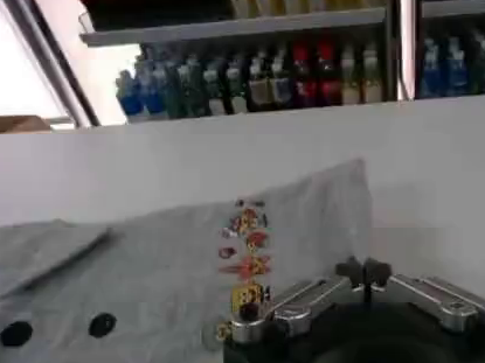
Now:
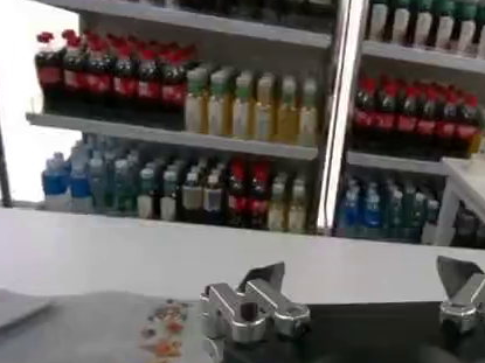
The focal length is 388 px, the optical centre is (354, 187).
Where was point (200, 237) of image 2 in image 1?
[275, 124]
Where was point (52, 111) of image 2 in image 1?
[102, 27]
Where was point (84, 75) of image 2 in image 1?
out of view
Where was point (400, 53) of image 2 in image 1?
out of view
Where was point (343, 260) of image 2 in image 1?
[454, 123]
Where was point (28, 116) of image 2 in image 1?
[82, 37]
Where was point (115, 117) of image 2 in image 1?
[161, 19]
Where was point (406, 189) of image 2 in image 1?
out of view
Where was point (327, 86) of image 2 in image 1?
out of view
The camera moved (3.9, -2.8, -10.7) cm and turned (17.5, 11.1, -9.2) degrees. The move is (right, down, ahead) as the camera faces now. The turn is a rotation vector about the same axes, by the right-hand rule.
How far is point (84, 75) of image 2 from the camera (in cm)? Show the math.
In image 1: out of view, so can't triangulate
Depth by eye: about 115.9 cm
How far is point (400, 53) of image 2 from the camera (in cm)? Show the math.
In image 1: out of view, so can't triangulate
Depth by eye: about 120.9 cm
